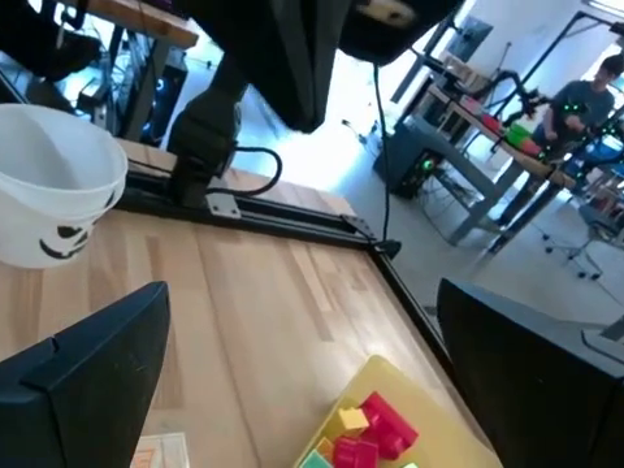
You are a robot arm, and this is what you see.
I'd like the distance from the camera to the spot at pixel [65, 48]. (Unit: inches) I'd estimate 61.9 inches.
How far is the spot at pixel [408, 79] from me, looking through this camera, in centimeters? 441.1 centimeters.
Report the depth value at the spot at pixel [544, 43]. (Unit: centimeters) Its depth is about 409.3 centimeters.
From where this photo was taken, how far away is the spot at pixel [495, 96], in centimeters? Maybe 417.1 centimeters.
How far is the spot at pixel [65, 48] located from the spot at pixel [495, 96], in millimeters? Just about 3797 millimeters.
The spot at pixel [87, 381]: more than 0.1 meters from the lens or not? No.
